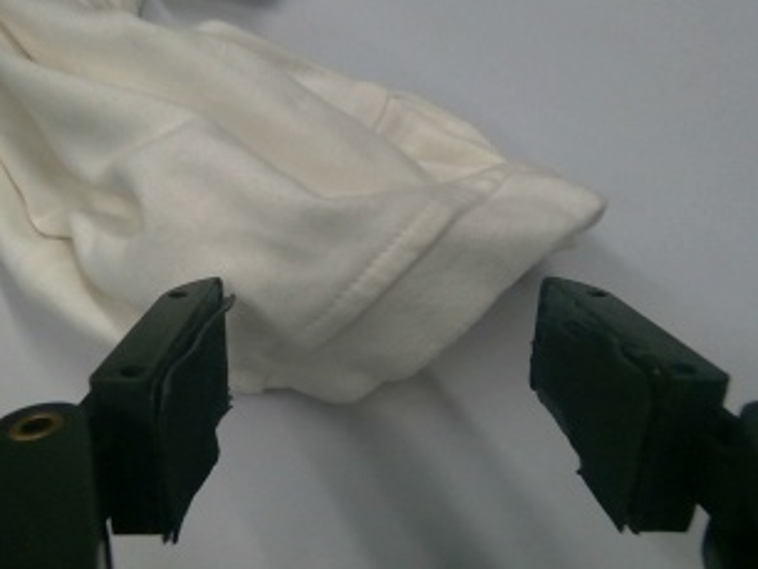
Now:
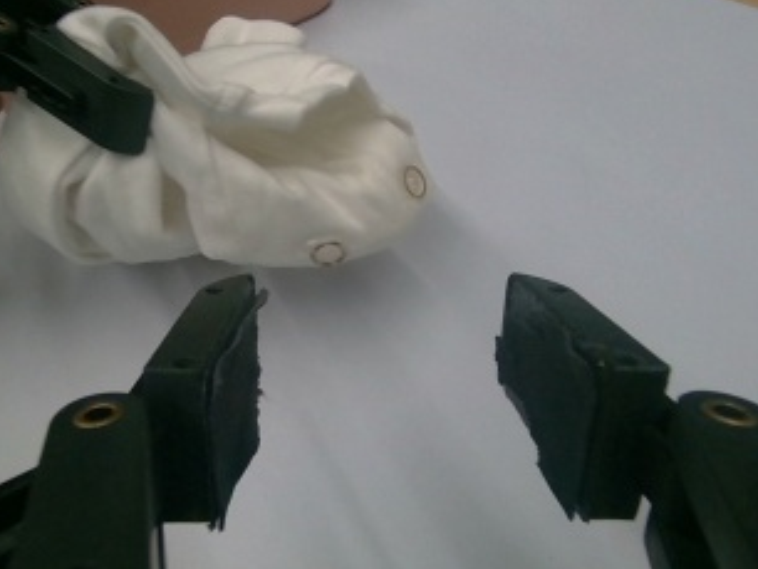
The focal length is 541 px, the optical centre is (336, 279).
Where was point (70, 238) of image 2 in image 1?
moved
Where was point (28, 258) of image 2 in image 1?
out of view
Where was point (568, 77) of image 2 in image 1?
out of view
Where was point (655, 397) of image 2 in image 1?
on the gripper
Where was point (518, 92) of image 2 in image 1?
out of view
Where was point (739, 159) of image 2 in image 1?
out of view
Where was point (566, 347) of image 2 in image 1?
on the gripper
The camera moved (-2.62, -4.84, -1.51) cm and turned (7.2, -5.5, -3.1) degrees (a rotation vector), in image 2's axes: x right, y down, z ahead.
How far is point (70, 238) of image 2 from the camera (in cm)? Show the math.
Match in image 1: it moved, so can't triangulate
Depth: about 18.4 cm
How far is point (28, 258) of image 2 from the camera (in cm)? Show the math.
Match in image 1: out of view, so can't triangulate
Depth: about 28.6 cm
